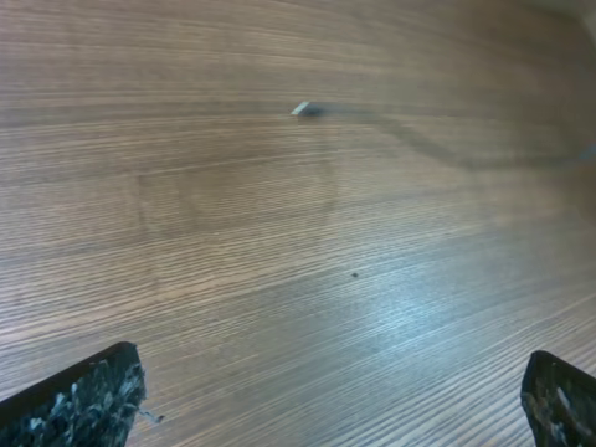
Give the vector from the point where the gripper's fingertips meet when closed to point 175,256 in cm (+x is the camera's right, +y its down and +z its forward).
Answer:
(-9.6, -1.0, 20.5)

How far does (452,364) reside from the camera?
371mm

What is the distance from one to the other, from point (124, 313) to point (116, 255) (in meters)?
0.040

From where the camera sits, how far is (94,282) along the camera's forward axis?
0.274 metres

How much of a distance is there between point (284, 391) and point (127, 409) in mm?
226

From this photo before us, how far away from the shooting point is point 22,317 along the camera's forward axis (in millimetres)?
253

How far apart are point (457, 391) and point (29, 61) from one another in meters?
0.440

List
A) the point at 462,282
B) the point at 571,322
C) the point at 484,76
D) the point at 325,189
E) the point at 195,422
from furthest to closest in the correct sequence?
the point at 484,76 → the point at 571,322 → the point at 462,282 → the point at 325,189 → the point at 195,422

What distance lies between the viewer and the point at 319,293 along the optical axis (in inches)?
13.30

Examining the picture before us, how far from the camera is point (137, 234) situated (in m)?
0.295

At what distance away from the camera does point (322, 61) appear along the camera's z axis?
0.428 meters

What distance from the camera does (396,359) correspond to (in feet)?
1.139

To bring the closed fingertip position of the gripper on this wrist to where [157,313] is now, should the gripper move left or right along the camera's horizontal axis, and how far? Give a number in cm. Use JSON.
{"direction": "left", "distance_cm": 10.3}

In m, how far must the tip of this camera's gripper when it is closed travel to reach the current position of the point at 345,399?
0.248

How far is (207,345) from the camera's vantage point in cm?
28.9

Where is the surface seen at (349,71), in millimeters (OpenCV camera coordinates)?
(58, -168, 441)

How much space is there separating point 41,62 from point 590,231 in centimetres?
67.6

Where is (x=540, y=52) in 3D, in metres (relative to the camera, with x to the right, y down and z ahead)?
(0.428, -0.302, 0.666)

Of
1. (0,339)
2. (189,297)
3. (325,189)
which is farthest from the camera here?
(325,189)

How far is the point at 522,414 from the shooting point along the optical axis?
0.387 m

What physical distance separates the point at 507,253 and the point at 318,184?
25.4 centimetres

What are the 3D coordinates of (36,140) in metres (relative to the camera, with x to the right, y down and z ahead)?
(-0.175, -0.056, 0.288)

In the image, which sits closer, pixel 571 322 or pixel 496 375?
pixel 496 375

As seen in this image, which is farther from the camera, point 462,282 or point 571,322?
point 571,322

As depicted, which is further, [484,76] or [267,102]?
[484,76]

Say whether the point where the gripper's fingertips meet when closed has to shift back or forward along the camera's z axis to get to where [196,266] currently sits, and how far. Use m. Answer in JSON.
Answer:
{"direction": "forward", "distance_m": 0.209}

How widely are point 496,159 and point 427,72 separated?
14.4cm
